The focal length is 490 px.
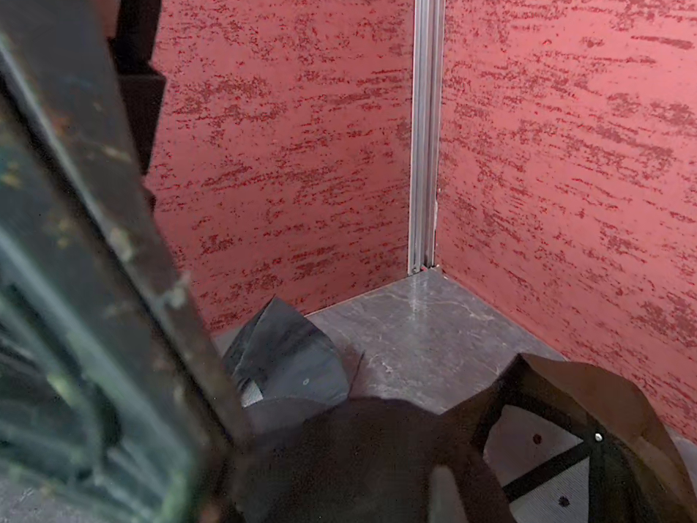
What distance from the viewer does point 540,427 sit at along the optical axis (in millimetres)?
488

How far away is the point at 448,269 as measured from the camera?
0.856 meters

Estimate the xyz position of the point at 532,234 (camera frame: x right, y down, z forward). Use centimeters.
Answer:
(25.9, -3.6, 65.7)

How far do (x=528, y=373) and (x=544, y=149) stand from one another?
0.299 m

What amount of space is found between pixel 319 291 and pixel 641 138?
1.714 ft

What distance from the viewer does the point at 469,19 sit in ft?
2.157

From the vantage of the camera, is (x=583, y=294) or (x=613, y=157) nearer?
(x=613, y=157)

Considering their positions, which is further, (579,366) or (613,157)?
(613,157)

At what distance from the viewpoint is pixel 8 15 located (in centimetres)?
7.8

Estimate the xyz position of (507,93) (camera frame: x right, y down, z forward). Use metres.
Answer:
(0.217, -0.213, 0.631)

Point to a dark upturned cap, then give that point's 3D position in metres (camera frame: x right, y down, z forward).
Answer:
[605,498], at (0.238, 0.203, 0.441)

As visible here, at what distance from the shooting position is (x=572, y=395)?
15.33 inches

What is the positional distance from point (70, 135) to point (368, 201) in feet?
2.419

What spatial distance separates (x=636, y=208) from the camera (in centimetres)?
50.6

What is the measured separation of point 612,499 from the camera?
1.423ft

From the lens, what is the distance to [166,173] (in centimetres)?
63.7

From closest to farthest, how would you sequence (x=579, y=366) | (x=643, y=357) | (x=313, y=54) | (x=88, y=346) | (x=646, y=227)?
1. (x=88, y=346)
2. (x=579, y=366)
3. (x=646, y=227)
4. (x=643, y=357)
5. (x=313, y=54)

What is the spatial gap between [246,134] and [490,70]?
1.113ft
